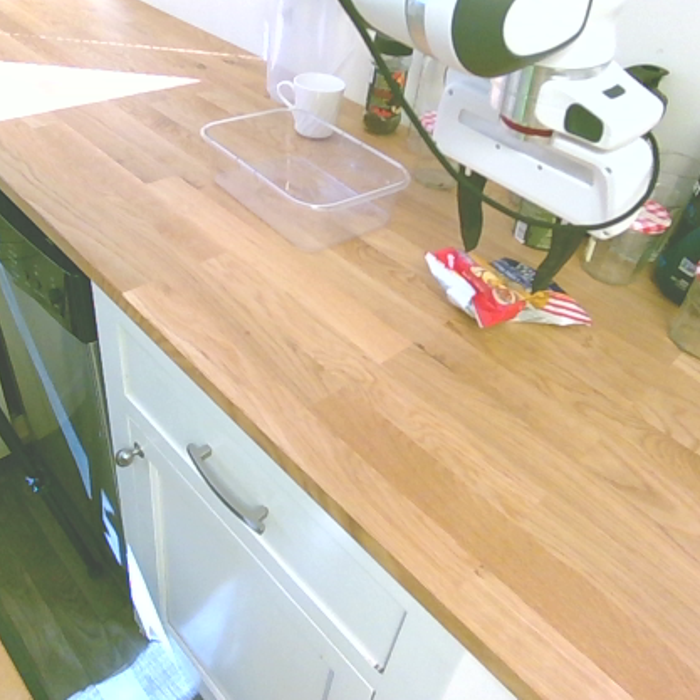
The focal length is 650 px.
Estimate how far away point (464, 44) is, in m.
0.40
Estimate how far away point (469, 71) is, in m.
0.42
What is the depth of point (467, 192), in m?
0.62
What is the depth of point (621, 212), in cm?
49.1
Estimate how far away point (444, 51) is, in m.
0.42
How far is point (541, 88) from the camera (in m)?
0.48
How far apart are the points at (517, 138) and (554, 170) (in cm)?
4.3
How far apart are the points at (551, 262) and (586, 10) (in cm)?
22.5
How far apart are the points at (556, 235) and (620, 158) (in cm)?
10.2
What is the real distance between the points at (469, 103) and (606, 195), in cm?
14.6
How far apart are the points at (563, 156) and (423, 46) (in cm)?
15.8
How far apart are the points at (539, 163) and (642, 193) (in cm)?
8.1
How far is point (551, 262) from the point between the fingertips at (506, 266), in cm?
6.7
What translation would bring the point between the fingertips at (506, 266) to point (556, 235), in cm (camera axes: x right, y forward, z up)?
1.9, -8.0, 2.2
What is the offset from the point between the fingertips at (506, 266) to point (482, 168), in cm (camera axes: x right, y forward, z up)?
-3.7, -5.3, 8.5
